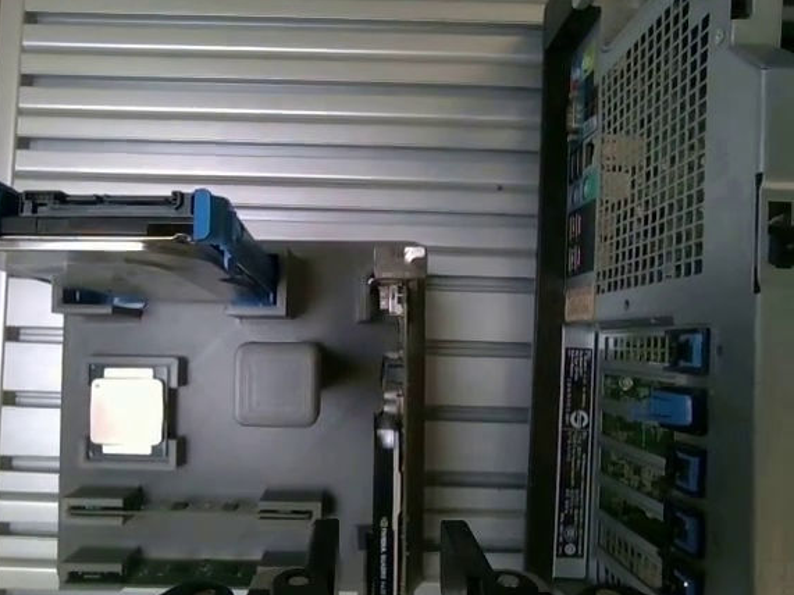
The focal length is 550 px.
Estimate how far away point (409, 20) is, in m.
0.339
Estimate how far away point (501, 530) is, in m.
0.326
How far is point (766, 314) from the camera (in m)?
0.161
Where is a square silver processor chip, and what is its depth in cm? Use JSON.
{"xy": [128, 420], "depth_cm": 30.9}
